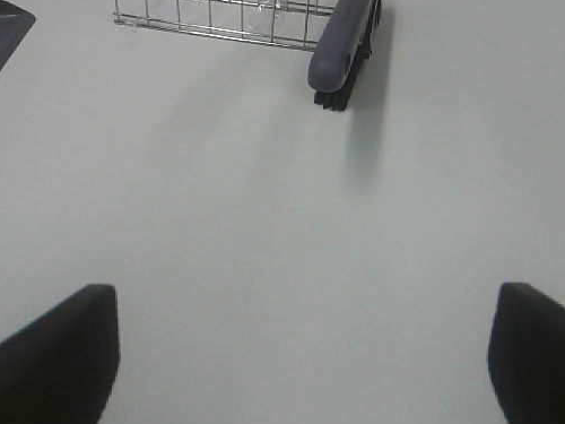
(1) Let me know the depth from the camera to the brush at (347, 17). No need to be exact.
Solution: Around 19 in.
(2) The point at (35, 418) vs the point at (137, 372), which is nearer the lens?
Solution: The point at (35, 418).
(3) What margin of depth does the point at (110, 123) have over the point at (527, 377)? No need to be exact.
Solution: 17 in.
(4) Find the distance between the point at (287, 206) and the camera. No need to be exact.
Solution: I'd say 19 in.
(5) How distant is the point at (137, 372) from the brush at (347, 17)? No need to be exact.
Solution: Just about 13 in.
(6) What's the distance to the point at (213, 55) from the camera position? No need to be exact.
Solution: Roughly 24 in.
